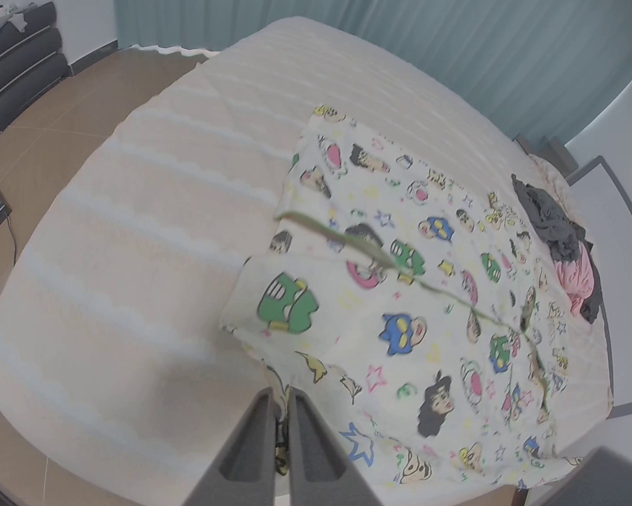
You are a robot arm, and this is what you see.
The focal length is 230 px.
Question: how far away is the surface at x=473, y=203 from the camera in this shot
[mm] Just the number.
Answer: 398

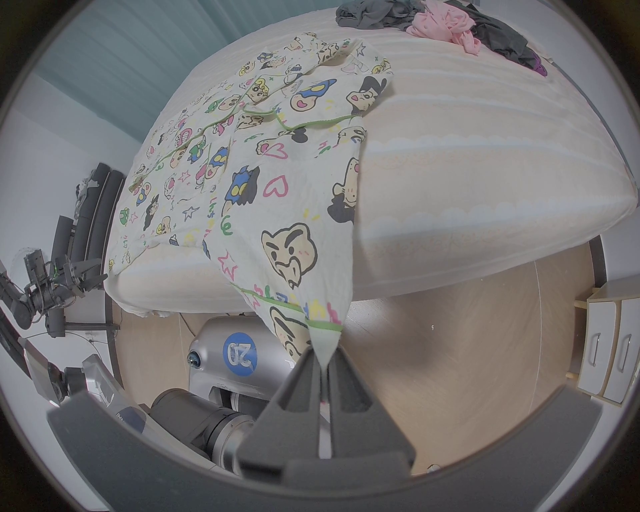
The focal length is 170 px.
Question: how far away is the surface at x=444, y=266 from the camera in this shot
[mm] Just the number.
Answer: 142

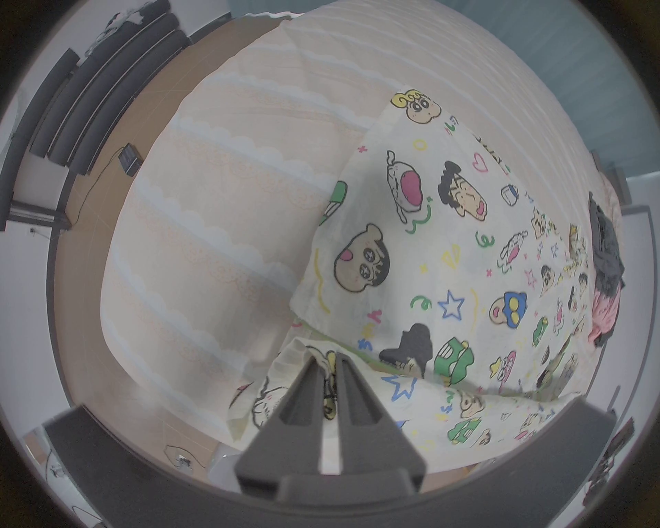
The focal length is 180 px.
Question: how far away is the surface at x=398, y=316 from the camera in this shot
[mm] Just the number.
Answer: 121

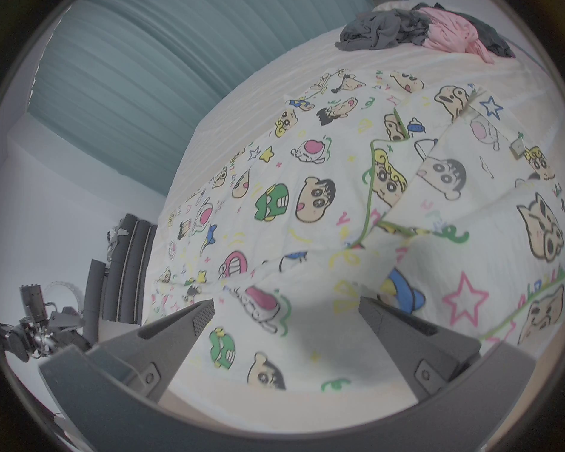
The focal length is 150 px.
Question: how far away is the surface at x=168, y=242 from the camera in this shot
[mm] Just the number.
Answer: 336

